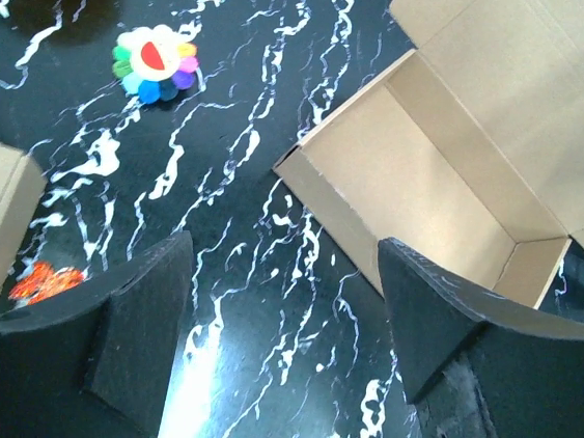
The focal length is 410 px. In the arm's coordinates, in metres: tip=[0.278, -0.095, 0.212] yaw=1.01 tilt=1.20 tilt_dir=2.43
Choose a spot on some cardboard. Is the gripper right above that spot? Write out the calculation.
Cardboard: at (2, 183)
Where the gripper would land: (197, 285)
Error right in the image ≈ -0.133 m
Error up in the image ≈ 0.051 m
Image right, in the arm's axes = (cos(yaw), sin(yaw)) = (cos(1.01), sin(1.01)) = (0.532, 0.847)
Image up, in the arm's axes = (-sin(yaw), cos(yaw)) = (-0.847, 0.532)
Move = error right × image right + error up × image up = -0.133 × (0.532, 0.847) + 0.051 × (-0.847, 0.532) = (-0.114, -0.086) m
Goal = tip + move = (0.278, -0.095) + (-0.114, -0.086) = (0.164, -0.181) m
Distance to move = √((-0.114)² + (-0.086)²) = 0.143 m
Lined up (within 0.02 m)? 0.143 ≥ 0.02, so no
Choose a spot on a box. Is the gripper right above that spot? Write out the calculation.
Box: at (476, 153)
Where the gripper would land: (197, 285)
Error right in the image ≈ 0.279 m
Error up in the image ≈ 0.147 m
Image right, in the arm's axes = (cos(yaw), sin(yaw)) = (cos(1.01), sin(1.01)) = (0.532, 0.847)
Image up, in the arm's axes = (-sin(yaw), cos(yaw)) = (-0.847, 0.532)
Move = error right × image right + error up × image up = 0.279 × (0.532, 0.847) + 0.147 × (-0.847, 0.532) = (0.024, 0.315) m
Goal = tip + move = (0.278, -0.095) + (0.024, 0.315) = (0.302, 0.220) m
Distance to move = √(0.024² + 0.315²) = 0.316 m
Lined up (within 0.02 m)? 0.316 ≥ 0.02, so no
